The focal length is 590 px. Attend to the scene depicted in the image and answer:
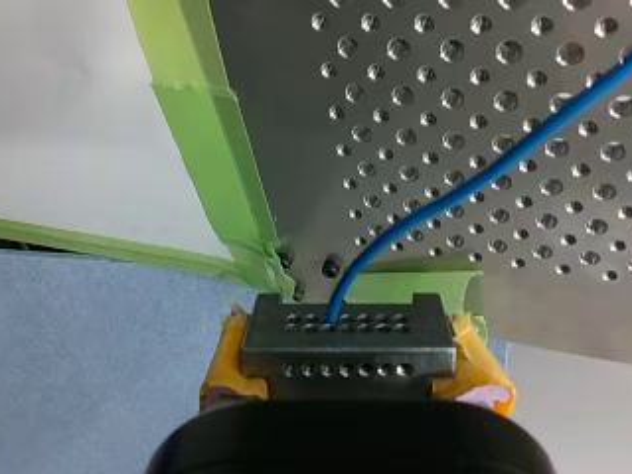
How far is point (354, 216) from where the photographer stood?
0.31 m

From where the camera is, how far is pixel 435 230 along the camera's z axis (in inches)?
11.47

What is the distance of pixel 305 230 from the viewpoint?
0.33m

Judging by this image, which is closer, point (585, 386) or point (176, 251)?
point (176, 251)

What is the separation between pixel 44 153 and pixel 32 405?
29.2 cm

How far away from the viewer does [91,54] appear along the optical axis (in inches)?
11.43

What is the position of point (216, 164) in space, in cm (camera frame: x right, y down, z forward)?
(-5.2, -3.8, 31.5)

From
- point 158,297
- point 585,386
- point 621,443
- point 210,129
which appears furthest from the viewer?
point 621,443

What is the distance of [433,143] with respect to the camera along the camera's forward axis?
254mm

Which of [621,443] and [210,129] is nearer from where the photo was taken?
[210,129]

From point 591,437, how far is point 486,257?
35.5 cm

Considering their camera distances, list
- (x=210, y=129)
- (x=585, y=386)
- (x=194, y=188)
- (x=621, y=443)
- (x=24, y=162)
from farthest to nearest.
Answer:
(x=621, y=443)
(x=585, y=386)
(x=24, y=162)
(x=194, y=188)
(x=210, y=129)

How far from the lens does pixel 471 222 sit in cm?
27.9

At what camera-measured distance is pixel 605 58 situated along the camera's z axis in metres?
0.20

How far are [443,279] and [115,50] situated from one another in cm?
19.5

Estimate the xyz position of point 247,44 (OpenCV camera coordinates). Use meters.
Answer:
(-0.028, -0.080, 0.251)

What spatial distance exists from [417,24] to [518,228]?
106 mm

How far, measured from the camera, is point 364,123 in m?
0.26

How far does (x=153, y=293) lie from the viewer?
0.45 m

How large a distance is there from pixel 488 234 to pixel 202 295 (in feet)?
0.76

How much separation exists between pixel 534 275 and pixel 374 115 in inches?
4.51

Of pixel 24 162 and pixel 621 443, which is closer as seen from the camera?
pixel 24 162

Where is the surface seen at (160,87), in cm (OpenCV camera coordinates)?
(-7.3, -7.1, 28.8)
